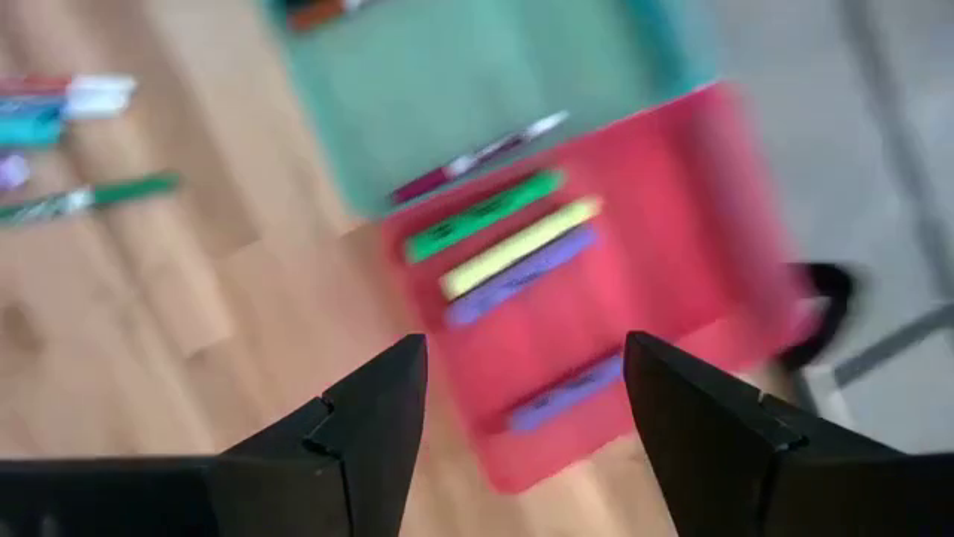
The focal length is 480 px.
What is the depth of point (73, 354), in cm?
29.8
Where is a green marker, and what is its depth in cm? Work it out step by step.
Location: (441, 236)
Edges: (406, 254), (560, 174)
Apparent span = √((560 - 406)² + (254 - 174)²) = 174 px
Real span ≈ 12.7 cm
Distance = focal length · real span / apparent span = 480 · 12.7 / 174 = 35.0 cm
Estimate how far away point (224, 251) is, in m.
0.32
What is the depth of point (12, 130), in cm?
27.7
